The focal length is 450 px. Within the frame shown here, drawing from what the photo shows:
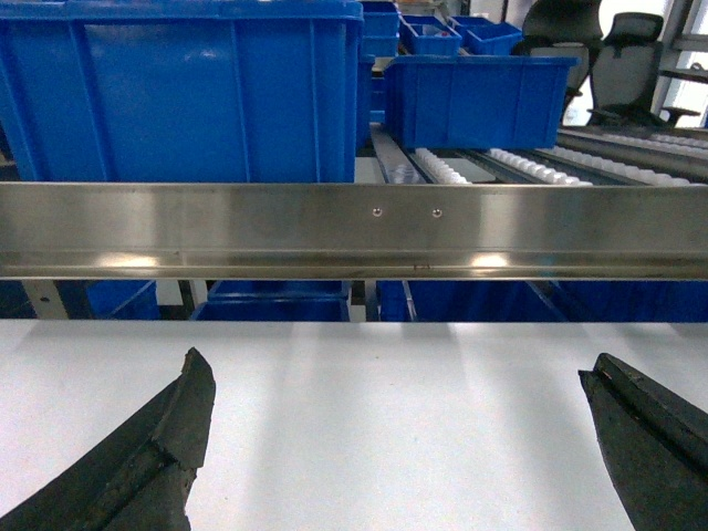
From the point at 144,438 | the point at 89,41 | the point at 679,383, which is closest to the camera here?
the point at 144,438

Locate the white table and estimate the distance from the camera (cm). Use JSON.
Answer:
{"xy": [388, 375], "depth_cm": 46.6}

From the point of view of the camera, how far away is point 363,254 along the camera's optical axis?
454mm

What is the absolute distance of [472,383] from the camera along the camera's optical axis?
458 mm

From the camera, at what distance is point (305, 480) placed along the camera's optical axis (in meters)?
0.362

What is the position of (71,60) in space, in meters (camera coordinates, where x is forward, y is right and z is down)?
(0.380, -0.250, -0.185)

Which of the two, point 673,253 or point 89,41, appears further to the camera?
point 673,253

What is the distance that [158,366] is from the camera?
0.475 metres

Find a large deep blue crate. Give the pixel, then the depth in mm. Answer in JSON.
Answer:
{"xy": [176, 99], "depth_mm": 396}

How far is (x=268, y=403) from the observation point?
0.432m

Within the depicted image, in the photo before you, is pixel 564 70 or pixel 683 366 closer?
pixel 683 366

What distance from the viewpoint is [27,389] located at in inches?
17.63

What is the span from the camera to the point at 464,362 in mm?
485

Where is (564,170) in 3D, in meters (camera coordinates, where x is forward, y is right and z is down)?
(0.820, 0.373, -0.194)

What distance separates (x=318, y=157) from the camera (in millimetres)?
416

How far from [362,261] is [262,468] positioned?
213 millimetres

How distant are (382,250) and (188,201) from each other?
7.55 inches

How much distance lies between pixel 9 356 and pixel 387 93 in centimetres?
81.8

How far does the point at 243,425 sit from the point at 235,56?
12.84 inches
